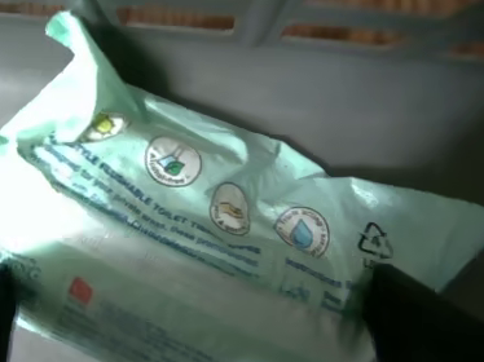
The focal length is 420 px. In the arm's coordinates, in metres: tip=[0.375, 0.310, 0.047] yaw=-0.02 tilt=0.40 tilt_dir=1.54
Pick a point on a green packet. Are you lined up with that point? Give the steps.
Green packet: pixel (188, 244)
Going straight down, the gripper lands at: (185, 288)
Offset right in the image: about 0.001 m
Offset up in the image: about 0.012 m
Image right, in the arm's axes = (cos(yaw), sin(yaw)) = (cos(-0.02), sin(-0.02)) = (1.000, -0.020)
Image up, in the arm's axes = (-sin(yaw), cos(yaw)) = (0.020, 1.000)
Move = offset right * image right + offset up * image up = 0.001 * (1.000, -0.020) + 0.012 * (0.020, 1.000) = (0.001, 0.012) m
Goal = tip + move = (0.375, 0.310) + (0.001, 0.012) = (0.376, 0.322) m
Distance to move = sqrt(0.001^2 + 0.012^2) = 0.012 m
Lined up (within 0.02 m)? 0.012 < 0.02, so yes
